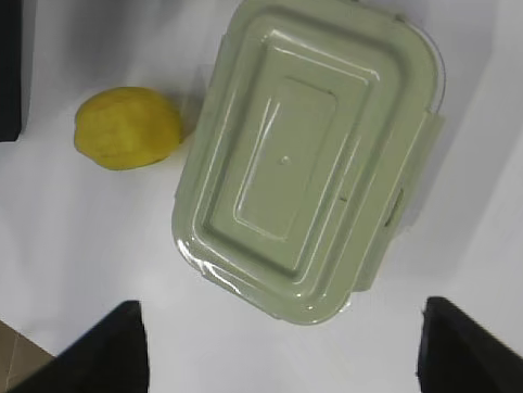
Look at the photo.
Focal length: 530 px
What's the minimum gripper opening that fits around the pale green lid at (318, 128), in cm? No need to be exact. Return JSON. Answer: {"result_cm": 11}
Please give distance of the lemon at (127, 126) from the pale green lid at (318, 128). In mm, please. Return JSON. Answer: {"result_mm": 123}
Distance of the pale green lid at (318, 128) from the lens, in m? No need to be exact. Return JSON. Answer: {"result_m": 0.23}
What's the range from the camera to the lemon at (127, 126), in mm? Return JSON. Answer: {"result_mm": 299}
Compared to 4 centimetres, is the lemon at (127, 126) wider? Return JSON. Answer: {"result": true}
